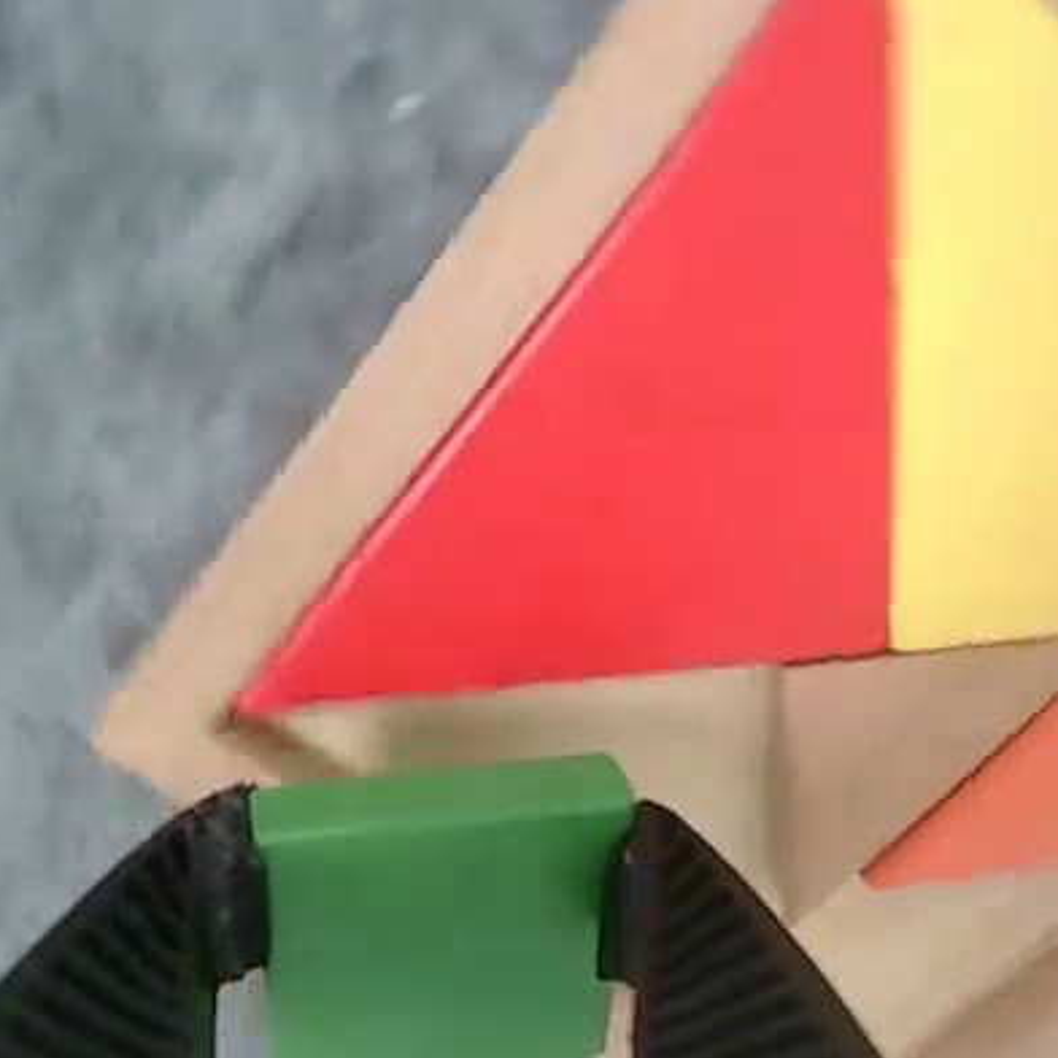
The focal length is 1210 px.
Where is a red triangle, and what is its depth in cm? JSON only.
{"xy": [659, 497], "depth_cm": 11.9}
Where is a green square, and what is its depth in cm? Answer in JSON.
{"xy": [433, 897], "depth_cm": 12.0}
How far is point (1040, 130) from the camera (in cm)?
10.6
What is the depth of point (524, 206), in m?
0.11
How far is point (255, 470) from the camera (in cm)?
12.8
